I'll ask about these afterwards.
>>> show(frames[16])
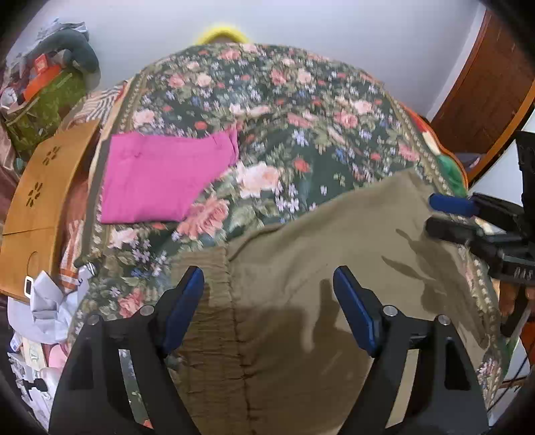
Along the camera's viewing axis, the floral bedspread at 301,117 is 314mm out.
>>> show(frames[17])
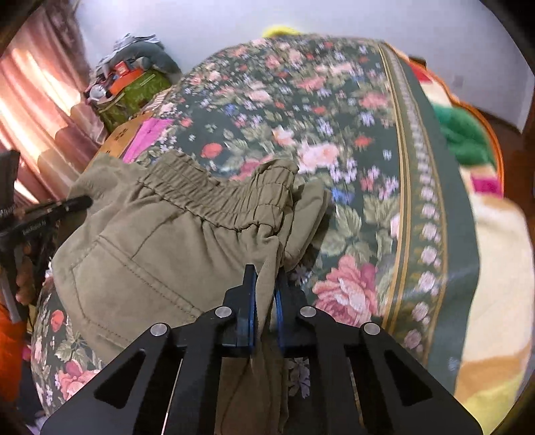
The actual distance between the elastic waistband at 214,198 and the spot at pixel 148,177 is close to 73mm.
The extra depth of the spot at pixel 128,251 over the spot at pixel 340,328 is 66mm.
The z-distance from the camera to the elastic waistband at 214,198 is 177mm.
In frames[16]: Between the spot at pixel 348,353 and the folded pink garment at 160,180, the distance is 325mm.
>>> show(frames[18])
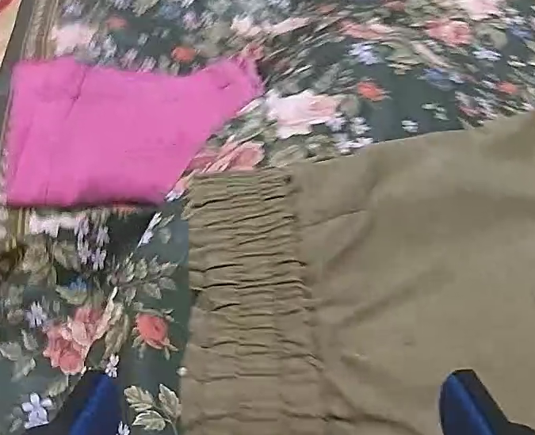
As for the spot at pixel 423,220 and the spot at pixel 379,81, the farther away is the spot at pixel 379,81.
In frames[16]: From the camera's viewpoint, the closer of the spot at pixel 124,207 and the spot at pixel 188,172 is the spot at pixel 124,207.
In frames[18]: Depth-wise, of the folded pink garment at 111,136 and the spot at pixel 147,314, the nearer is the spot at pixel 147,314.
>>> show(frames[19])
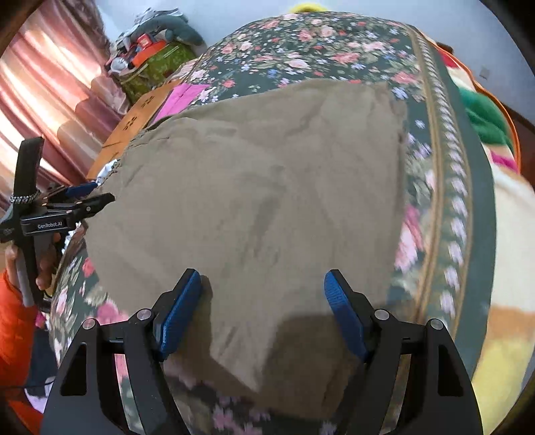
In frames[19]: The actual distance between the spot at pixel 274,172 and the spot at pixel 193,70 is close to 622mm.
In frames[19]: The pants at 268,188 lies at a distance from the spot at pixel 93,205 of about 189mm.
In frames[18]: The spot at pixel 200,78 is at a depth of 491mm.
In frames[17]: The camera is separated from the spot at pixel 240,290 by 92mm.
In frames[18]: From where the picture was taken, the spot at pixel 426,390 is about 168mm away.
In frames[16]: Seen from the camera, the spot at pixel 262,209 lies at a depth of 213mm.
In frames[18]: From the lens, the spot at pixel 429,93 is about 366mm away.
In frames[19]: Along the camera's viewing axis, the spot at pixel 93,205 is 170mm out.
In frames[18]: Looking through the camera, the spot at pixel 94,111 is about 421mm away.
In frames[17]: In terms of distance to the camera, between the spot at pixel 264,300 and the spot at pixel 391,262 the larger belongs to the spot at pixel 391,262.
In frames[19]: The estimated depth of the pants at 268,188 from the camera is 158mm.
